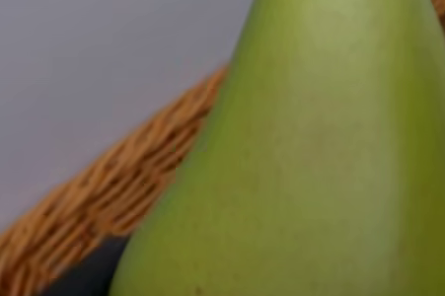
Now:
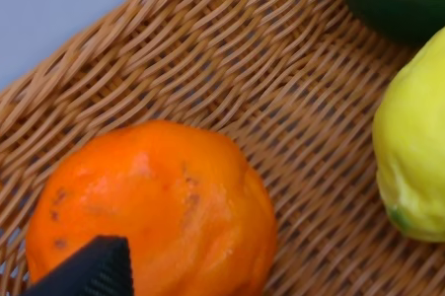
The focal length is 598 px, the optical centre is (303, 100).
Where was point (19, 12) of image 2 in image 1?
[103, 91]
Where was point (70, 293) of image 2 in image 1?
on the gripper
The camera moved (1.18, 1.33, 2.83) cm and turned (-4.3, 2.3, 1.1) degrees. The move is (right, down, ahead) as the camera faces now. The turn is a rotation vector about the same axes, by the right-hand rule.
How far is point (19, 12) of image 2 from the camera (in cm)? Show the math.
In image 1: (103, 91)
Lens distortion: small
With the camera's turn undone = (103, 91) rotated by (4.3, -2.3, -1.1) degrees = (75, 50)
Shift in x = 75 − 19 = 56 px
Pixels from centre = 75 − 303 = -228 px
Depth = (focal length × move right − pixels from centre × move ahead) / shift = (598 × 1.18 − (-228) × 2.83) / 56 = (705.64 − (-645.24)) / 56 = 1350.88 / 56 = 24.1 cm
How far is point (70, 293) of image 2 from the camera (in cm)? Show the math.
In image 1: it moves with the camera, so can't triangulate
Estimated depth ≈ 9.0 cm
